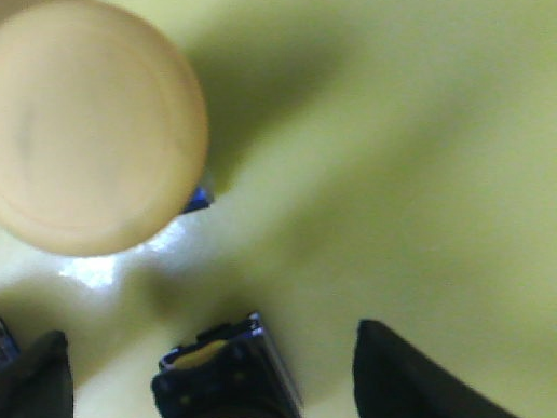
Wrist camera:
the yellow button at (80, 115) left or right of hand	Left
